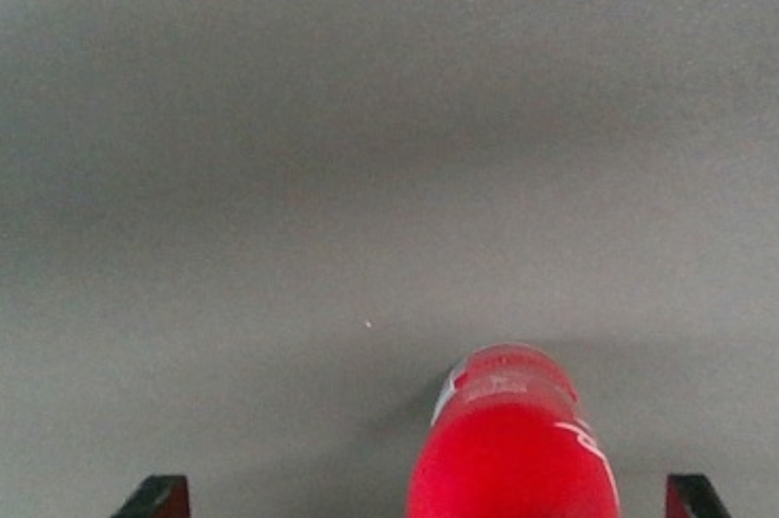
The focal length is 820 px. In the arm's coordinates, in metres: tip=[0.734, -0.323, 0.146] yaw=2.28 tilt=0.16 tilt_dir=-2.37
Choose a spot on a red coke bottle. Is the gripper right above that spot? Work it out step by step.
Red coke bottle: pixel (514, 489)
Going straight down, the gripper lands at: (433, 435)
Error right in the picture ≈ 0.019 m
Error up in the picture ≈ -0.006 m
Picture right, in the arm's axes = (cos(yaw), sin(yaw)) = (cos(2.28), sin(2.28)) = (-0.651, 0.759)
Picture up, in the arm's axes = (-sin(yaw), cos(yaw)) = (-0.759, -0.651)
Move = error right * picture right + error up * picture up = 0.019 * (-0.651, 0.759) + (-0.006) * (-0.759, -0.651) = (-0.008, 0.018) m
Goal = tip + move = (0.734, -0.323) + (-0.008, 0.018) = (0.726, -0.305) m
Distance to move = sqrt((-0.008)^2 + 0.018^2) = 0.01970 m
Lined up (within 0.02 m)? 0.01970 < 0.02, so yes
